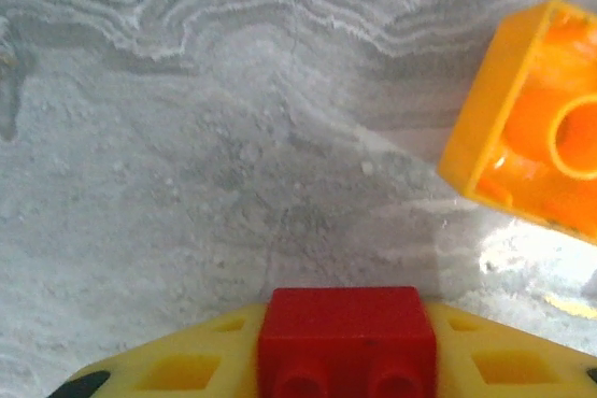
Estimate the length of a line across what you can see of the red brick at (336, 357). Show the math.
Physical size ≈ 3.1 cm
Endpoints: (257, 357), (436, 357)
Size in pixels = 436 - 257 = 179 px
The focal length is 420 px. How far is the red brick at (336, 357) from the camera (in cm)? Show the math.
Distance = focal length · physical size / size in pixels = 420 · 3.1 / 179 = 7.3 cm
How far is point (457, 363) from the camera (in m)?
0.07
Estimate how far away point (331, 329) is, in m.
0.07
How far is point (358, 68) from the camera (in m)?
0.08
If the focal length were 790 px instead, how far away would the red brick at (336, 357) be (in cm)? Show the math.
Distance = focal length · physical size / size in pixels = 790 · 3.1 / 179 = 13.7 cm
